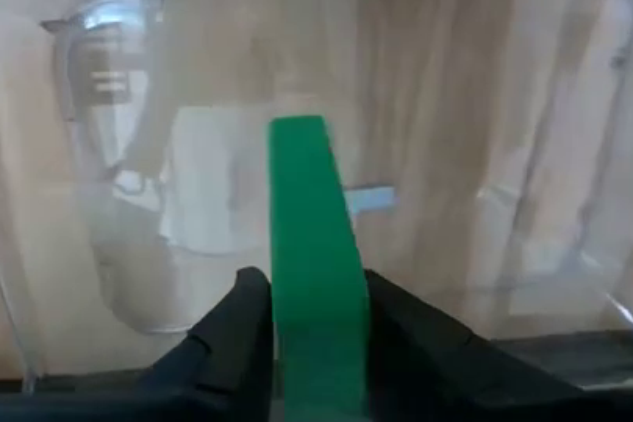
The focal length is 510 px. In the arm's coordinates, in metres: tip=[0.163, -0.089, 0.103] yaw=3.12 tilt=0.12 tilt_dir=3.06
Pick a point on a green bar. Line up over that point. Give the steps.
Green bar: at (316, 260)
Spot straight below the gripper: (311, 296)
Offset right in the picture ≈ -0.002 m
Offset up in the picture ≈ 0.014 m
Picture right, in the arm's axes = (cos(yaw), sin(yaw)) = (cos(3.12), sin(3.12)) = (-1.000, 0.022)
Picture up, in the arm's axes = (-sin(yaw), cos(yaw)) = (-0.022, -1.000)
Move = offset right * picture right + offset up * picture up = -0.002 * (-1.000, 0.022) + 0.014 * (-0.022, -1.000) = (0.002, -0.014) m
Target = tip + move = (0.163, -0.089) + (0.002, -0.014) = (0.165, -0.103) m
Length of the move = sqrt(0.002^2 + (-0.014)^2) = 0.014 m
Lined up before the move (within 0.02 m)? 0.014 < 0.02, so yes
